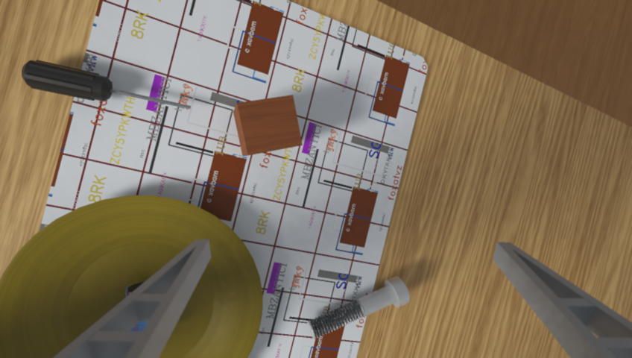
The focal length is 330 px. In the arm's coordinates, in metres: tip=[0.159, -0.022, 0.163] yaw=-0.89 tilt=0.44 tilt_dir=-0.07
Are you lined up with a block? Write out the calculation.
Block: pixel (267, 124)
Where the gripper would land: (258, 186)
Error right in the image ≈ 0.000 m
Error up in the image ≈ 0.058 m
Image right, in the arm's axes = (cos(yaw), sin(yaw)) = (cos(-0.89), sin(-0.89)) = (0.629, -0.777)
Image up, in the arm's axes = (-sin(yaw), cos(yaw)) = (0.777, 0.629)
Move = error right * image right + error up * image up = 0.000 * (0.629, -0.777) + 0.058 * (0.777, 0.629) = (0.045, 0.036) m
Goal = tip + move = (0.159, -0.022) + (0.045, 0.036) = (0.204, 0.014) m
Length of the move = sqrt(0.045^2 + 0.036^2) = 0.058 m
Lined up (within 0.02 m)? 0.058 >= 0.02, so no
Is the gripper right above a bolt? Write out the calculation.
Bolt: pixel (361, 307)
Where the gripper would land: (258, 186)
Error right in the image ≈ 0.107 m
Error up in the image ≈ -0.129 m
Image right, in the arm's axes = (cos(yaw), sin(yaw)) = (cos(-0.89), sin(-0.89)) = (0.629, -0.777)
Image up, in the arm's axes = (-sin(yaw), cos(yaw)) = (0.777, 0.629)
Move = error right * image right + error up * image up = 0.107 * (0.629, -0.777) + (-0.129) * (0.777, 0.629) = (-0.033, -0.164) m
Goal = tip + move = (0.159, -0.022) + (-0.033, -0.164) = (0.126, -0.186) m
Length of the move = sqrt((-0.033)^2 + (-0.164)^2) = 0.167 m
Lined up (within 0.02 m)? 0.167 >= 0.02, so no
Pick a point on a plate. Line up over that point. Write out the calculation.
Plate: pixel (118, 258)
Where the gripper would land: (258, 186)
Error right in the image ≈ -0.126 m
Error up in the image ≈ -0.062 m
Image right, in the arm's axes = (cos(yaw), sin(yaw)) = (cos(-0.89), sin(-0.89)) = (0.629, -0.777)
Image up, in the arm's axes = (-sin(yaw), cos(yaw)) = (0.777, 0.629)
Move = error right * image right + error up * image up = -0.126 * (0.629, -0.777) + (-0.062) * (0.777, 0.629) = (-0.127, 0.059) m
Goal = tip + move = (0.159, -0.022) + (-0.127, 0.059) = (0.032, 0.037) m
Length of the move = sqrt((-0.127)^2 + 0.059^2) = 0.140 m
Already lined up (within 0.02 m)? 0.140 >= 0.02, so no
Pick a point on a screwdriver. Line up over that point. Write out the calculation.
Screwdriver: pixel (76, 83)
Where the gripper would land: (258, 186)
Error right in the image ≈ -0.147 m
Error up in the image ≈ 0.088 m
Image right, in the arm's axes = (cos(yaw), sin(yaw)) = (cos(-0.89), sin(-0.89)) = (0.629, -0.777)
Image up, in the arm's axes = (-sin(yaw), cos(yaw)) = (0.777, 0.629)
Move = error right * image right + error up * image up = -0.147 * (0.629, -0.777) + 0.088 * (0.777, 0.629) = (-0.024, 0.170) m
Goal = tip + move = (0.159, -0.022) + (-0.024, 0.170) = (0.135, 0.148) m
Length of the move = sqrt((-0.024)^2 + 0.170^2) = 0.172 m
Already lined up (within 0.02 m)? 0.172 >= 0.02, so no
